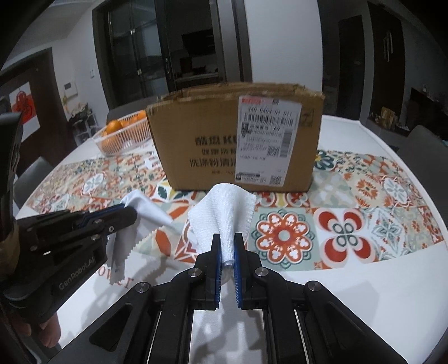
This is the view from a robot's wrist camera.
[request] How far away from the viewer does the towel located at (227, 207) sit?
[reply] 13.8 cm
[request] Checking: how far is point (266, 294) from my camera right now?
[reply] 6.5 cm
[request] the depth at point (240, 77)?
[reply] 124.8 cm
